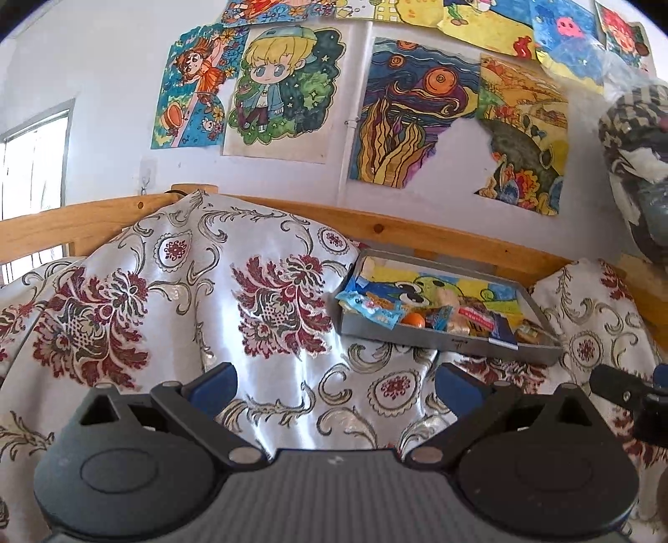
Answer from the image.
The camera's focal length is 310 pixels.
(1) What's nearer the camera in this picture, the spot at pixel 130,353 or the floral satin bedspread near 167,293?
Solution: The spot at pixel 130,353.
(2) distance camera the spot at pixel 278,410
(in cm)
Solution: About 31.2 centimeters.
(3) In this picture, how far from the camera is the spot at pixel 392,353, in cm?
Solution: About 43.3 centimeters.
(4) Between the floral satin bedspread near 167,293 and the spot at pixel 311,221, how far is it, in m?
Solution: About 0.294 meters.
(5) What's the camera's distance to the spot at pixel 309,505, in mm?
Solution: About 45 millimeters.
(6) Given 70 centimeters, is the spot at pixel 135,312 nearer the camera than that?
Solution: Yes.
